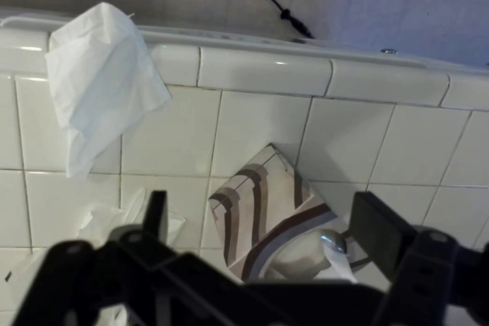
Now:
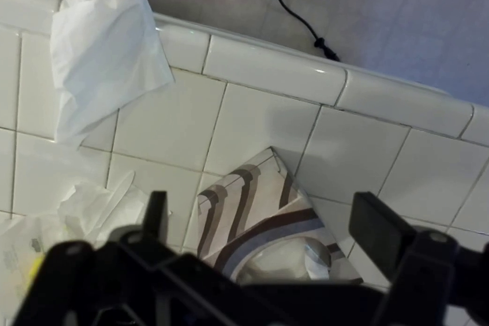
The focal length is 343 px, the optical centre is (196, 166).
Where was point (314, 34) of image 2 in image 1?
[279, 7]
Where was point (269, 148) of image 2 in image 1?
[269, 145]
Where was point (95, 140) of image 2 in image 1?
[103, 165]
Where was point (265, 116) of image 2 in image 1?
[262, 116]
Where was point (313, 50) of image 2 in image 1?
[280, 22]
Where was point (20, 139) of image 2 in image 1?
[29, 177]
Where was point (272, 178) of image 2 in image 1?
[281, 177]
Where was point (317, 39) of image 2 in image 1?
[282, 11]
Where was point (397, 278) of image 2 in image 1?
on the gripper
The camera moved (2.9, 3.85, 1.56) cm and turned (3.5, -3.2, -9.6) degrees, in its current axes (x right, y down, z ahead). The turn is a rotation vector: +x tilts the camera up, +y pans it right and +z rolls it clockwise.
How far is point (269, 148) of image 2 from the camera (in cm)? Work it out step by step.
In image 1: (269, 145)
Lens distortion: small
With the camera's turn undone = (269, 145) rotated by (-3.5, 3.2, 9.6) degrees = (290, 180)
Disparity in y = 180 - 148 = 32 px
Pixels from centre = 180 - 166 = 14 px
Depth = (focal length * move down - pixels from centre * move ahead) / disparity = (343 * 3.85 - 14 * 1.56) / 32 = (1320.55 - 21.84) / 32 = 1298.71 / 32 = 40.6 cm
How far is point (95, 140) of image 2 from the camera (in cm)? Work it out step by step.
In image 1: (103, 165)
Lens distortion: small
With the camera's turn undone = (103, 165) rotated by (-3.5, 3.2, 9.6) degrees = (123, 172)
Disparity in y = 172 - 140 = 32 px
Pixels from centre = 172 - 166 = 6 px
Depth = (focal length * move down - pixels from centre * move ahead) / disparity = (343 * 3.85 - 6 * 1.56) / 32 = (1320.55 - 9.36) / 32 = 1311.19 / 32 = 41.0 cm
